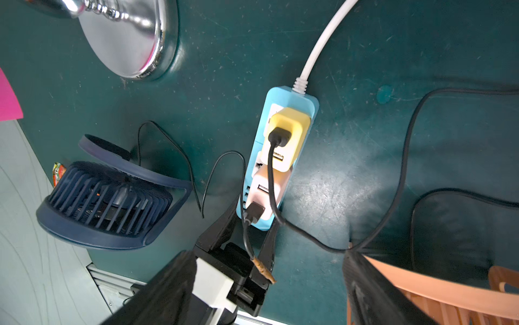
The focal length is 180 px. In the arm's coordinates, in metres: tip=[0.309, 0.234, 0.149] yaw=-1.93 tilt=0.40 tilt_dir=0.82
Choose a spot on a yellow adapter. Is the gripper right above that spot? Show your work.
Yellow adapter: pixel (289, 119)
Where the gripper would land: (305, 170)
Gap right in the picture ~ -0.005 m
Gap up in the picture ~ 0.063 m
Picture right, in the arm's axes = (cos(yaw), sin(yaw)) = (cos(-1.93), sin(-1.93)) = (-0.352, -0.936)
Picture up, in the arm's axes = (-sin(yaw), cos(yaw)) = (0.936, -0.352)
Move = gap right * picture right + gap up * picture up = -0.005 * (-0.352, -0.936) + 0.063 * (0.936, -0.352) = (0.061, -0.017) m
New position = tip + move = (0.309, 0.234) + (0.061, -0.017) = (0.370, 0.217) m
Distance to move = sqrt(0.061**2 + (-0.017)**2) = 0.063 m
Lined up (within 0.02 m)? 0.063 >= 0.02, so no
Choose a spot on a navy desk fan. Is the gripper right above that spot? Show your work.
Navy desk fan: pixel (107, 208)
Where the gripper would land: (305, 170)
Gap right in the picture ~ -0.209 m
Gap up in the picture ~ -0.038 m
Picture right, in the arm's axes = (cos(yaw), sin(yaw)) = (cos(-1.93), sin(-1.93)) = (-0.352, -0.936)
Picture up, in the arm's axes = (-sin(yaw), cos(yaw)) = (0.936, -0.352)
Move = gap right * picture right + gap up * picture up = -0.209 * (-0.352, -0.936) + (-0.038) * (0.936, -0.352) = (0.038, 0.209) m
New position = tip + move = (0.309, 0.234) + (0.038, 0.209) = (0.347, 0.443) m
Distance to move = sqrt(0.038**2 + 0.209**2) = 0.212 m
Lined up (within 0.02 m)? 0.212 >= 0.02, so no
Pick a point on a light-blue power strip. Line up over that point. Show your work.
Light-blue power strip: pixel (282, 97)
Where the gripper would land: (305, 170)
Gap right in the picture ~ -0.021 m
Gap up in the picture ~ 0.078 m
Picture right, in the arm's axes = (cos(yaw), sin(yaw)) = (cos(-1.93), sin(-1.93)) = (-0.352, -0.936)
Picture up, in the arm's axes = (-sin(yaw), cos(yaw)) = (0.936, -0.352)
Move = gap right * picture right + gap up * picture up = -0.021 * (-0.352, -0.936) + 0.078 * (0.936, -0.352) = (0.080, -0.008) m
New position = tip + move = (0.309, 0.234) + (0.080, -0.008) = (0.389, 0.226) m
Distance to move = sqrt(0.080**2 + (-0.008)**2) = 0.080 m
Lined up to begin with (within 0.02 m)? 0.080 >= 0.02, so no
